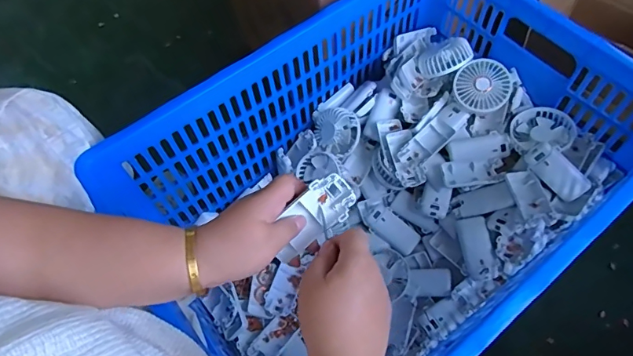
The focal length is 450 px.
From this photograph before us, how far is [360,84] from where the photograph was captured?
80.6 cm

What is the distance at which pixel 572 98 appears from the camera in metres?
0.646

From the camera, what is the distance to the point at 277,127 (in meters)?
0.785

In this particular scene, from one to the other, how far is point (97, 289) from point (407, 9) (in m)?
0.637

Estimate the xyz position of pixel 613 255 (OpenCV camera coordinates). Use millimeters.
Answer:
(540, 141, 817)

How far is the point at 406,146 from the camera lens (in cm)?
72.0

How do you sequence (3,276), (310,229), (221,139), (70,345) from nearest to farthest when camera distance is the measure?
1. (70,345)
2. (3,276)
3. (310,229)
4. (221,139)

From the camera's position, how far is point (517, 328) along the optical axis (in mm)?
794

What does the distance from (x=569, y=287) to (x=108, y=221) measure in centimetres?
77.1

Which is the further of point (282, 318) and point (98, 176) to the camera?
point (282, 318)

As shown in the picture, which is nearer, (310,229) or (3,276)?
(3,276)

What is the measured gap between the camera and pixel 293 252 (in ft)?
1.402

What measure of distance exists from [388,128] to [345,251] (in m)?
0.401

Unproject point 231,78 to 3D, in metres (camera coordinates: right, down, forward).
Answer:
(-0.116, -0.136, 0.613)

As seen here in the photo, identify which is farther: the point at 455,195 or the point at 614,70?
the point at 455,195

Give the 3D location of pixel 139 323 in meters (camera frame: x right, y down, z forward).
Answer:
(-0.168, 0.139, 0.427)

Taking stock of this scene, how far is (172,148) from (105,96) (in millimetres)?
603

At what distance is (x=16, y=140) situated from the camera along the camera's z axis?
48.8cm

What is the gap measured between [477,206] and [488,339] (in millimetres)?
283

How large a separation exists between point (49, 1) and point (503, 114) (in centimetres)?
124.6

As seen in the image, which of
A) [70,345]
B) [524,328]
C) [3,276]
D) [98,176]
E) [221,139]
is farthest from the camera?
[524,328]

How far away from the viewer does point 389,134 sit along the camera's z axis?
2.409 feet

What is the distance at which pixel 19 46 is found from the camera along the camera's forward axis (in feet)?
3.879
